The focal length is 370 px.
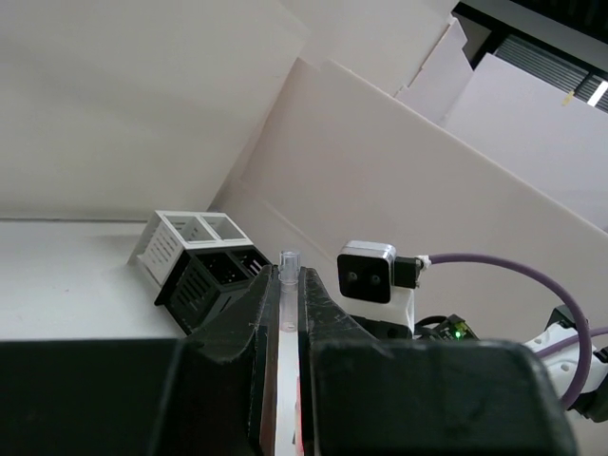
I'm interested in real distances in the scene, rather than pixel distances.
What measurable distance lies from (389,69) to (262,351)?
1.370 m

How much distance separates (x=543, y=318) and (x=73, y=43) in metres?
0.940

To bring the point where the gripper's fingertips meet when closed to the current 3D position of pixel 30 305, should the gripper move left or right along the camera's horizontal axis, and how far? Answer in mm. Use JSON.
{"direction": "left", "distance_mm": 387}

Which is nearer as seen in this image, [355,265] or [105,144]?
[355,265]

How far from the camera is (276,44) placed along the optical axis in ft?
2.654

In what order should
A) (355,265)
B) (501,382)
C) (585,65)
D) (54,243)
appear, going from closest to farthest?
(501,382)
(355,265)
(54,243)
(585,65)

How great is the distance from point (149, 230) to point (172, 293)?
0.411ft

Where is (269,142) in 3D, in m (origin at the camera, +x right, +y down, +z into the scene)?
(-0.100, -0.245, 0.999)

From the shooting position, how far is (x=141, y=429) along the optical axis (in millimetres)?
30

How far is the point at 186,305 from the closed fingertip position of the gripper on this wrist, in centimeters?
53.9

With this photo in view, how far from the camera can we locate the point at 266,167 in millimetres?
1015

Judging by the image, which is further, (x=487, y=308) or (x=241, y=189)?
(x=241, y=189)

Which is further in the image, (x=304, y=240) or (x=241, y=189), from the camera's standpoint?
(x=241, y=189)

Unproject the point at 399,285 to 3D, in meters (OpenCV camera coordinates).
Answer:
(0.071, 0.040, 0.285)

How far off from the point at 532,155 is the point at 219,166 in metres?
1.472

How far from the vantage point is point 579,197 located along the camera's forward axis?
1.585m

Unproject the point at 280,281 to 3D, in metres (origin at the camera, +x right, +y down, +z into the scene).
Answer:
(-0.009, 0.017, 0.133)

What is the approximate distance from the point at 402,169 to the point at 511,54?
3078 mm

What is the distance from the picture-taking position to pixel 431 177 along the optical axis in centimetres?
79.7

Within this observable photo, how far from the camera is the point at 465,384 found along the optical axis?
32 mm

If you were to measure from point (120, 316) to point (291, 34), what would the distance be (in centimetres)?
67.2

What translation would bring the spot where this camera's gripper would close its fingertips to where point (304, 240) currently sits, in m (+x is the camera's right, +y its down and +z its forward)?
(0.000, 0.003, 0.815)

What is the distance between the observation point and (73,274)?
61.5cm

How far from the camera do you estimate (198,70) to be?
0.718 meters

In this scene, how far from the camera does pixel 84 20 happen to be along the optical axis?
53.4 cm

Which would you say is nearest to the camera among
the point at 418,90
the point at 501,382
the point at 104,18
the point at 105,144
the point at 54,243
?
the point at 501,382

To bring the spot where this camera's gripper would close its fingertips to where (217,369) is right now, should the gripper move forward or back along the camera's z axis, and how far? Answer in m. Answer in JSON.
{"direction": "back", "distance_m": 0.106}
